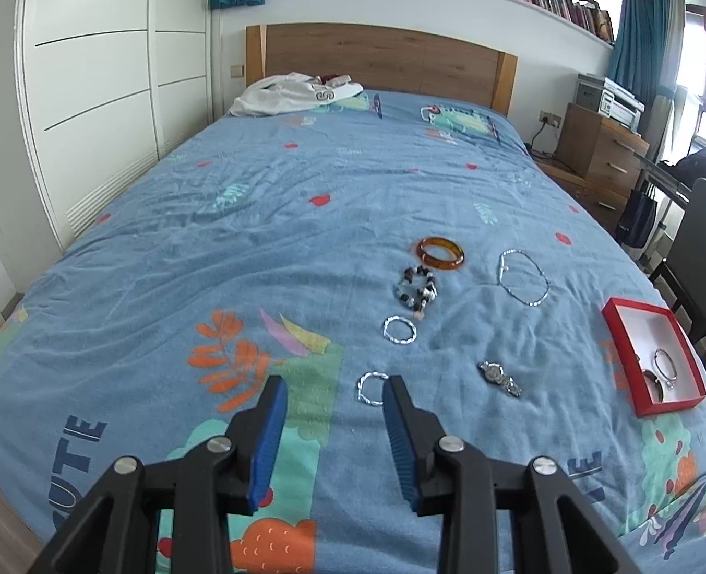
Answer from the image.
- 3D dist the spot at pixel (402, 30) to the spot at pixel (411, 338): 71 in.
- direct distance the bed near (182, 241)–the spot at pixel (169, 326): 7 in.
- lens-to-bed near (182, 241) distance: 19 in.
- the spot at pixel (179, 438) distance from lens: 10 in.
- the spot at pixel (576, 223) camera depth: 28 in.
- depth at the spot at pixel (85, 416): 9 in.
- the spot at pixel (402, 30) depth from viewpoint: 53 in.
